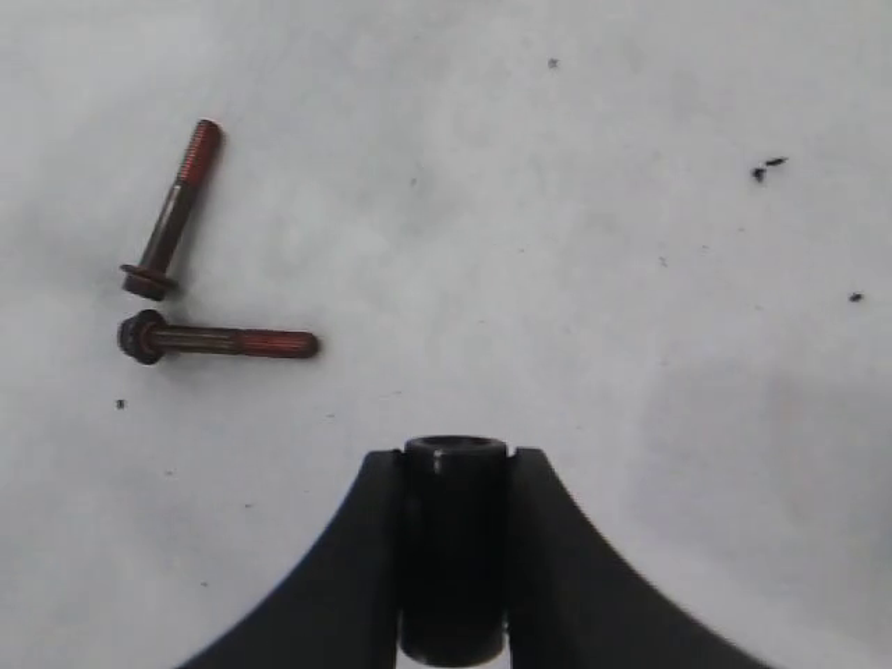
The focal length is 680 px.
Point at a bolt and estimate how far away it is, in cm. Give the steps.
Pixel: (147, 279)
Opposite edges: (142, 296), (195, 127)
Span in pixels = sqrt((195 - 142)**2 + (296 - 127)**2) = 177 px
Physical span ~ 6.9 cm
Depth = focal length * physical span / span in pixels = 680 * 6.9 / 177 = 26.5 cm
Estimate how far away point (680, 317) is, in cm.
20.9
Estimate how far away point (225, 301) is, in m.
0.257
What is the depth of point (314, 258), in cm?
25.0
